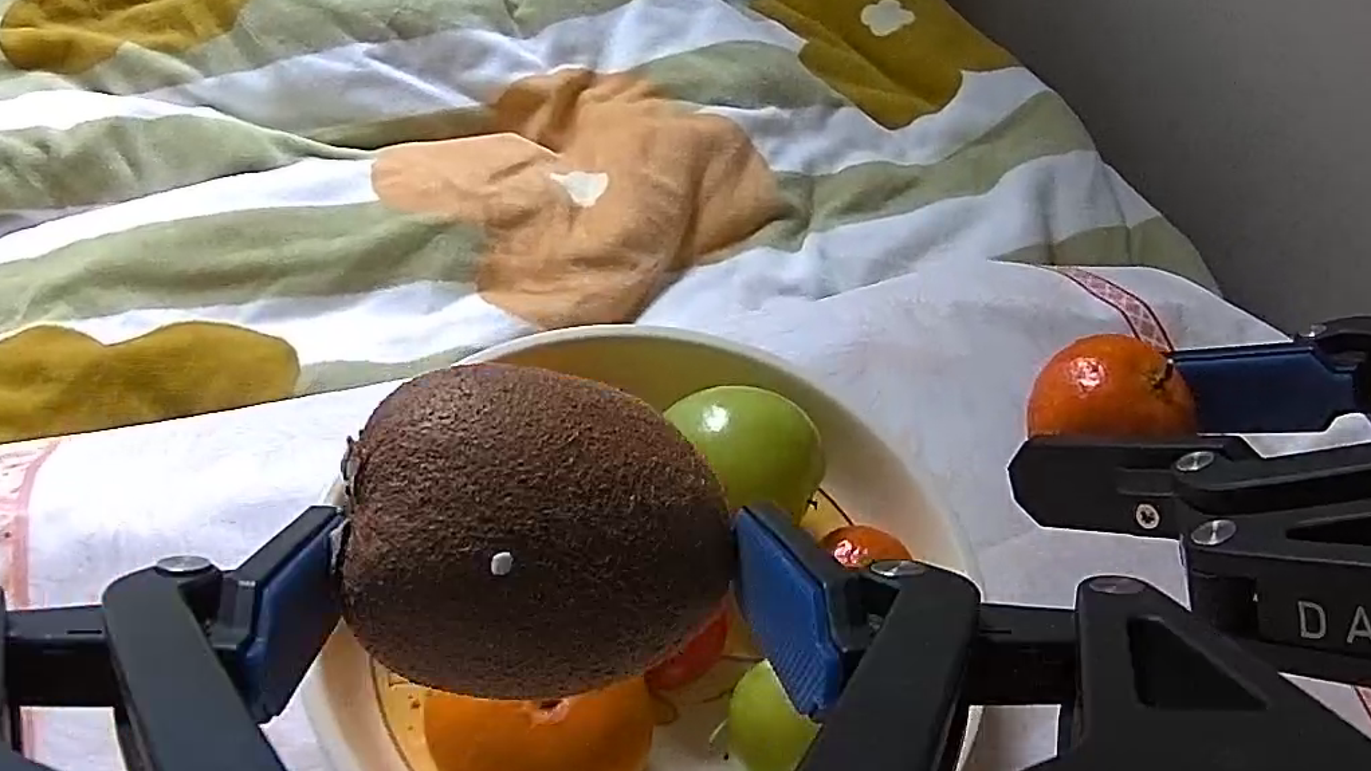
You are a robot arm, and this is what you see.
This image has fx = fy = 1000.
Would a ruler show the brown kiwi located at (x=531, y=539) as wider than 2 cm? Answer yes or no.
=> Yes.
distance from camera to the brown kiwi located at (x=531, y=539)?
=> 12.6 cm.
